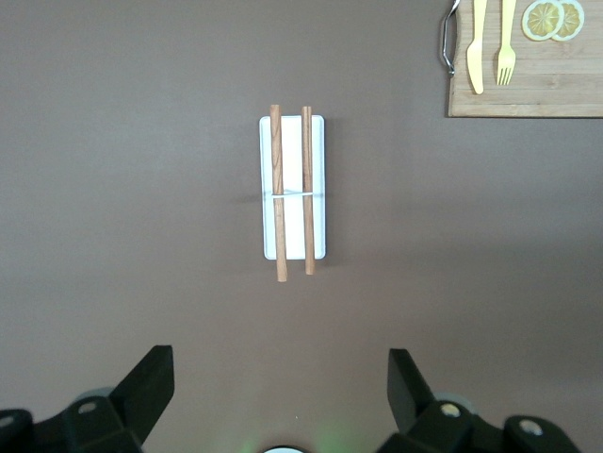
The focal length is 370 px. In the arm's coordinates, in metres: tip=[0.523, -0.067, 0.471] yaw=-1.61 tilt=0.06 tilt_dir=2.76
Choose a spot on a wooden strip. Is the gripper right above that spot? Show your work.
Wooden strip: pixel (275, 109)
Spot straight below the gripper: (302, 237)
Offset right in the picture: about -0.031 m
Offset up in the picture: about 0.175 m
Picture right, in the arm's axes = (cos(yaw), sin(yaw)) = (cos(-1.61), sin(-1.61)) = (-0.039, -0.999)
Picture up, in the arm's axes = (-sin(yaw), cos(yaw)) = (0.999, -0.039)
Move = offset right * picture right + offset up * picture up = -0.031 * (-0.039, -0.999) + 0.175 * (0.999, -0.039) = (0.176, 0.024) m
Goal = tip + move = (0.523, -0.067) + (0.176, 0.024) = (0.699, -0.043) m
Length of the move = sqrt(0.176^2 + 0.024^2) = 0.178 m
Lined up (within 0.02 m)? 0.178 >= 0.02, so no
